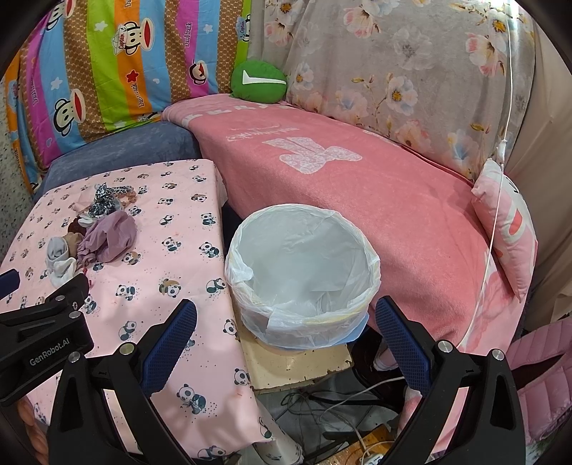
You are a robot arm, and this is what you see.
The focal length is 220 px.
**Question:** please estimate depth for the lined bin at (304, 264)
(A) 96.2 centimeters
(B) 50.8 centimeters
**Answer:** (B) 50.8 centimeters

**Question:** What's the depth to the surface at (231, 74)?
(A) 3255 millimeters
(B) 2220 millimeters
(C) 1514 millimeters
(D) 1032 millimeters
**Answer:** (D) 1032 millimeters

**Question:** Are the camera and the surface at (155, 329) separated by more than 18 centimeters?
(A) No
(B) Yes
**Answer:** (A) No

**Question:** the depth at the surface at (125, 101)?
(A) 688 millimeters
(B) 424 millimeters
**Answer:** (A) 688 millimeters

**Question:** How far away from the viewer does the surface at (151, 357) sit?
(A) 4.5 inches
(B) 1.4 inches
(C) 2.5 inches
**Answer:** (C) 2.5 inches

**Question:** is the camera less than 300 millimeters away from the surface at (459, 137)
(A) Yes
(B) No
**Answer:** (B) No

